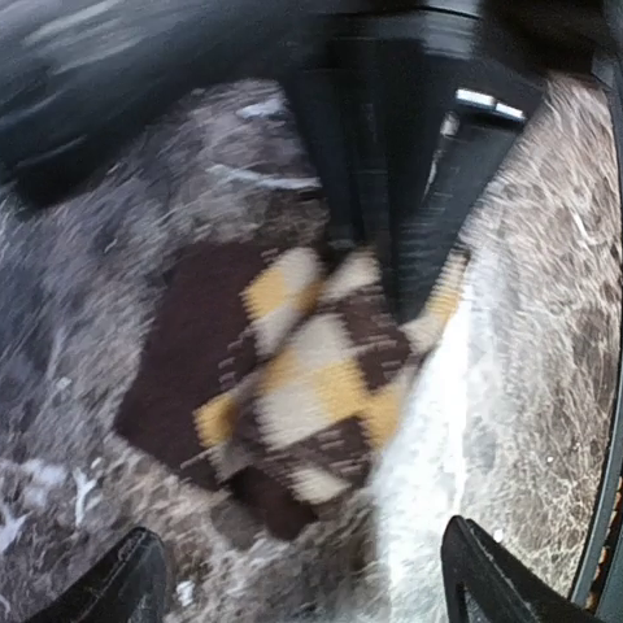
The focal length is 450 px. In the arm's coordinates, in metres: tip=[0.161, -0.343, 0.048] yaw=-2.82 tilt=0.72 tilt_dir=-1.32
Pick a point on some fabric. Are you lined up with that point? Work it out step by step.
Fabric: at (271, 386)
Where the gripper would land, going straight down: (294, 520)
Offset right in the picture ≈ -0.006 m
Offset up in the picture ≈ 0.038 m
Picture right, in the arm's axes = (cos(yaw), sin(yaw)) = (cos(-2.82), sin(-2.82)) = (-0.949, -0.316)
Picture up, in the arm's axes = (-sin(yaw), cos(yaw)) = (0.316, -0.949)
Move = offset right * picture right + offset up * picture up = -0.006 * (-0.949, -0.316) + 0.038 * (0.316, -0.949) = (0.018, -0.034) m
Target = tip + move = (0.161, -0.343) + (0.018, -0.034) = (0.179, -0.377) m
Distance to move = sqrt(0.018^2 + (-0.034)^2) = 0.038 m
Lined up (within 0.02 m)? 0.038 >= 0.02, so no
